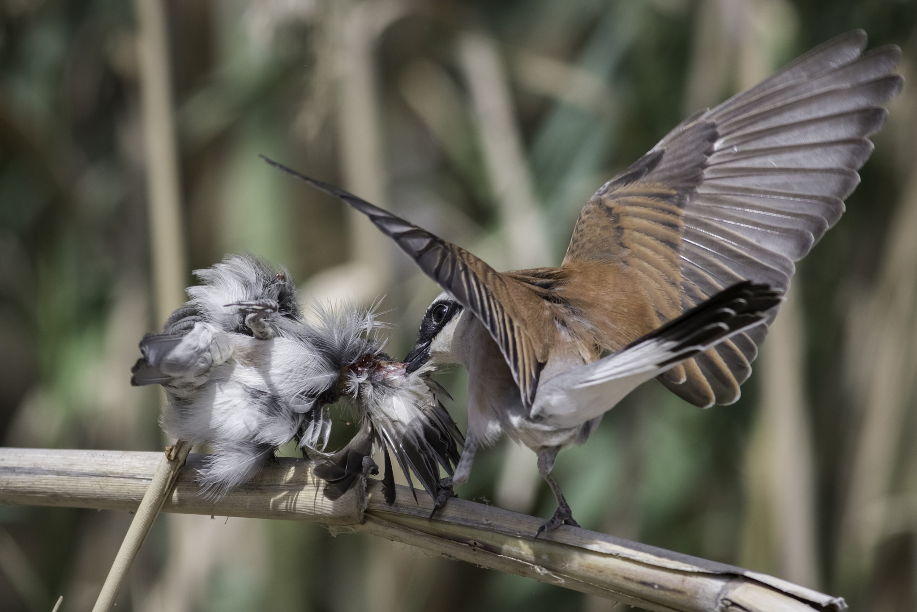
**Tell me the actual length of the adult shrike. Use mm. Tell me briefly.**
The true length of the adult shrike, not its pixel size, is 165 mm.

